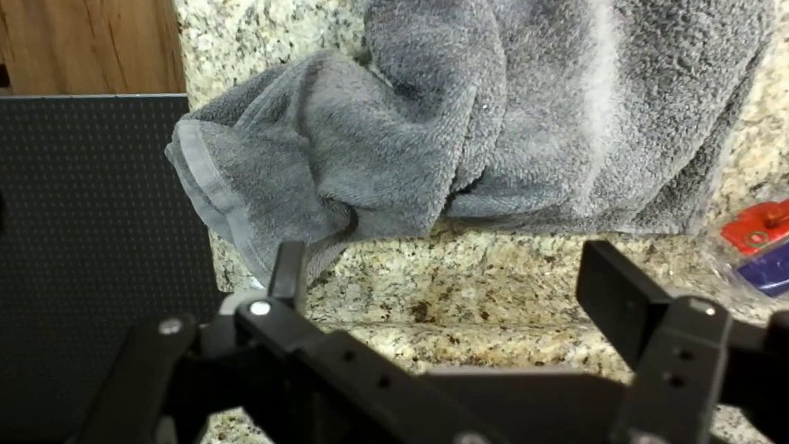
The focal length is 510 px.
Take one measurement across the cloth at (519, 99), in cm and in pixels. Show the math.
Physical size ≈ 47.5 cm
Edge pixels: (167, 145), (756, 69)
Size in pixels = √((756 − 167)² + (145 − 69)²) = 594 px
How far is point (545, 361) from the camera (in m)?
0.387
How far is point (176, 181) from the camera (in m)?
1.387
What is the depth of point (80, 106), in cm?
130.5
